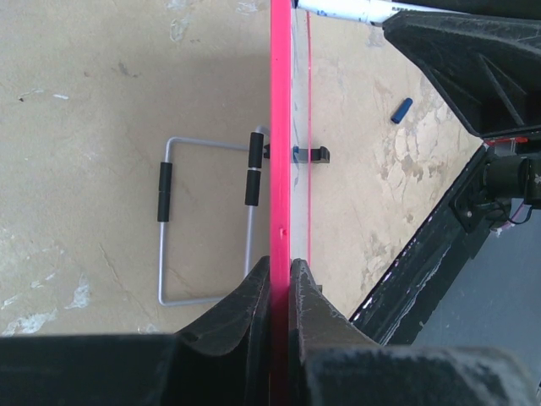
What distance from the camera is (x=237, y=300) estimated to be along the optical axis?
0.098 metres

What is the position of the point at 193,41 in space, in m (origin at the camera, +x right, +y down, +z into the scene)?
(-0.070, -0.149, 0.343)

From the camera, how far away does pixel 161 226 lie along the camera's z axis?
0.332 m

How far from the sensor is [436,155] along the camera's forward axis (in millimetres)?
512

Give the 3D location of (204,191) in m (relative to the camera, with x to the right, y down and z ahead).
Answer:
(-0.062, -0.011, 0.354)

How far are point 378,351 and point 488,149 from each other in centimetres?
64.3

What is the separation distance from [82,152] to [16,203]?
5.9cm

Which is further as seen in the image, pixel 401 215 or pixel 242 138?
pixel 401 215

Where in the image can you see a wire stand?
(204, 220)

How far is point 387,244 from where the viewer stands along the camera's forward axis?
474mm

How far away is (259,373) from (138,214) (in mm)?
273

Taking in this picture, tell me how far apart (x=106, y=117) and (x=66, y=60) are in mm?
50

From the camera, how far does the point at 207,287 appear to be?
35.9 centimetres

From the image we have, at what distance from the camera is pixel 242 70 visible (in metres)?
0.366

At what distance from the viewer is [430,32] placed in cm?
13.6

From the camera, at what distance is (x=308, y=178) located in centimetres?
40.7

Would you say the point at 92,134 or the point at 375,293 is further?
the point at 375,293

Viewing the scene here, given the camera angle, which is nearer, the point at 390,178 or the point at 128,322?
the point at 128,322
